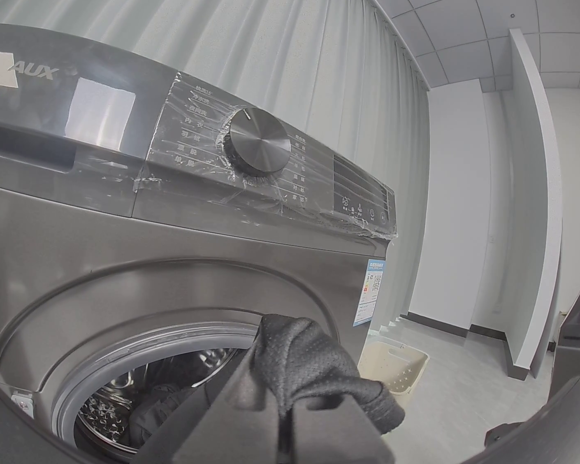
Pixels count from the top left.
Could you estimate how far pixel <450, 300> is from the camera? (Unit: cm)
Roughly 192.7 centimeters
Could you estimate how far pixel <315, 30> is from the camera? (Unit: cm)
Roughly 87.7 centimeters
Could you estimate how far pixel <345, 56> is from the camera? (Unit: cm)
Roughly 102.7 centimeters
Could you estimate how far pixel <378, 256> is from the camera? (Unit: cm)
Roughly 33.9 centimeters
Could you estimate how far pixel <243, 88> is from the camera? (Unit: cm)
Roughly 67.9 centimeters
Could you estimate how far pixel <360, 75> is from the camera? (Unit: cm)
Roughly 115.3 centimeters
